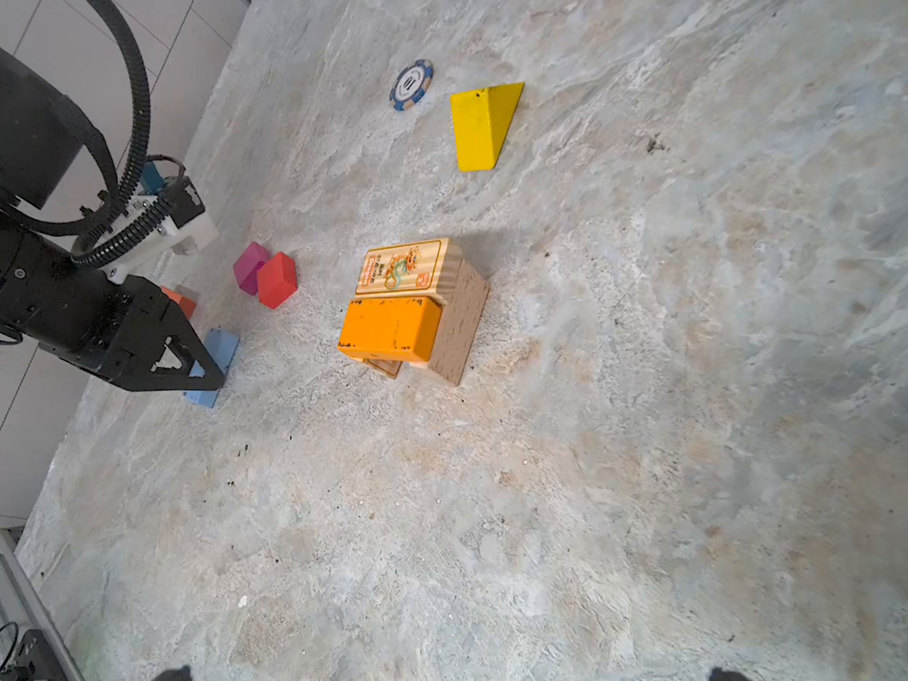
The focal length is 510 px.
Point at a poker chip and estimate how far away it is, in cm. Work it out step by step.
Location: (414, 79)
Endpoints: (397, 108), (425, 61)
Span in pixels = sqrt((425 - 397)^2 + (108 - 61)^2) = 55 px
Physical span ≈ 4.0 cm
Depth = focal length * physical span / span in pixels = 510 * 4.0 / 55 = 37.1 cm
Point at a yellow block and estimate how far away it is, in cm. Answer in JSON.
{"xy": [480, 109], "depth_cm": 31.0}
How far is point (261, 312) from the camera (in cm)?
43.0
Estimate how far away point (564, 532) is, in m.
0.230
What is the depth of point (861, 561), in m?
0.171
